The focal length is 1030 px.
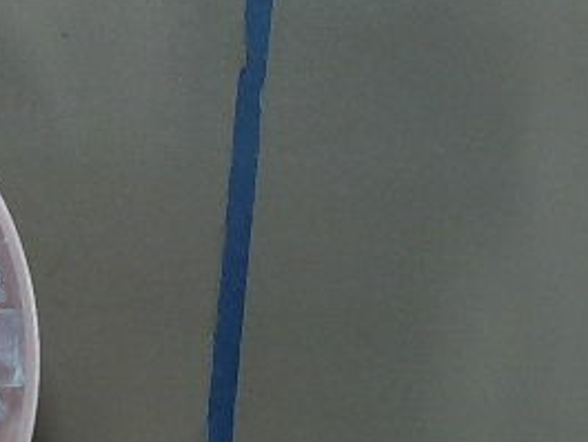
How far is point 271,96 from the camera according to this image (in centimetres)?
38.7

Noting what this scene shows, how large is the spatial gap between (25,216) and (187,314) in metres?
0.07

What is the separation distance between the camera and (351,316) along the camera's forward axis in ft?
1.25

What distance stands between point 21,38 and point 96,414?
144 mm

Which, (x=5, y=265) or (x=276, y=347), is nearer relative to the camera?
(x=5, y=265)

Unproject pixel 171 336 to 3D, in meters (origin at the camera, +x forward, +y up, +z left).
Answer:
(0.376, -0.043, 0.045)

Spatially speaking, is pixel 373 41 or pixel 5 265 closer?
pixel 5 265

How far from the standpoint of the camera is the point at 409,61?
392 mm

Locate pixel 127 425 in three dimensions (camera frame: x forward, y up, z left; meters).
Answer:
(0.371, -0.075, 0.061)

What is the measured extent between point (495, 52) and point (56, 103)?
0.17 m

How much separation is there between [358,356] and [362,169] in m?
0.07

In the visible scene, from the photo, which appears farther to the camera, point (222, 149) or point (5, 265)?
point (222, 149)

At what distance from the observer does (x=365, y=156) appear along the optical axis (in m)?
0.39

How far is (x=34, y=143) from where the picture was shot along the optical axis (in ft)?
1.24

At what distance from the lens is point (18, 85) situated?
380 millimetres

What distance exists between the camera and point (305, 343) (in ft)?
1.25

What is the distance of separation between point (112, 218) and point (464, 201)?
131 mm

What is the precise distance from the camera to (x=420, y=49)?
0.39 m

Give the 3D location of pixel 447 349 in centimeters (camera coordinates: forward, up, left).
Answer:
(38.3, -4.7, -5.6)

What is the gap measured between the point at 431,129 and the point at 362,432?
11.5 centimetres

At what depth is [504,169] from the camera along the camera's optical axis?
39.1 centimetres
